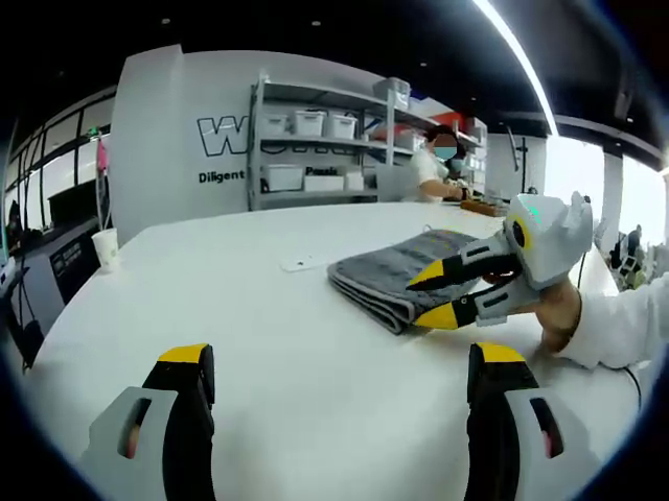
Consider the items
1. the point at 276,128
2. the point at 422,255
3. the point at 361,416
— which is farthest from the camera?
the point at 276,128

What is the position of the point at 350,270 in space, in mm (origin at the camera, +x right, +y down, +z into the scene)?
(16, 28, 304)

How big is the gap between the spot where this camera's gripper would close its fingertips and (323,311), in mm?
130

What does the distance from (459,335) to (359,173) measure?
2575mm

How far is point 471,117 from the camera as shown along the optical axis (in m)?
3.812

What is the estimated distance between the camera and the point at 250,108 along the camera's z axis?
6.555 ft

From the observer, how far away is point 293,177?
218.7cm

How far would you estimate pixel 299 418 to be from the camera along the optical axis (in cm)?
12.1

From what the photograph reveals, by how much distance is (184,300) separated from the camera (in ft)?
0.804

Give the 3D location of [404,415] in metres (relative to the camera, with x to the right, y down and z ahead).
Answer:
(0.047, 0.119, 0.122)

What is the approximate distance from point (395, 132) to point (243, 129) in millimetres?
2258

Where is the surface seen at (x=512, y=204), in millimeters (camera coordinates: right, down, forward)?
(148, -39, 143)

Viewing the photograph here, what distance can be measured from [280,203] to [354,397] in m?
2.528

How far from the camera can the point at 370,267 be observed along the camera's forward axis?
0.306m

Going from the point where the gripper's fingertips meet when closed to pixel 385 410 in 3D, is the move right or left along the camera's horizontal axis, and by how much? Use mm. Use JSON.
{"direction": "right", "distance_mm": 36}

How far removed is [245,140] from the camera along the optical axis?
2.111m

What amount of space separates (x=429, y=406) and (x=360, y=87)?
3.535 m

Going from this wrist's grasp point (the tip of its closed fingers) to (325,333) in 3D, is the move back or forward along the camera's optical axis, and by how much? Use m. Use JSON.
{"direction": "forward", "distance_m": 0.091}

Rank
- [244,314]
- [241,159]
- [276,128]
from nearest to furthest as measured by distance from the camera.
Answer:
1. [244,314]
2. [276,128]
3. [241,159]

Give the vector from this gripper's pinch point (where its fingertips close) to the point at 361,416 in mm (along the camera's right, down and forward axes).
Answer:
(18, 67, -1)

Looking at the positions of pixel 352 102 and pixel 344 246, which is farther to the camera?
pixel 352 102

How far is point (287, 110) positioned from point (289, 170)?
865 mm

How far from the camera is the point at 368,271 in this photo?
29.8 centimetres

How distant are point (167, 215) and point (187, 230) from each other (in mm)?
1889

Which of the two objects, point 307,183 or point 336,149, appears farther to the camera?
point 336,149

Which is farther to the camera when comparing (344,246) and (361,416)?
(344,246)

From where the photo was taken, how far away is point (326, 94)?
1964 mm
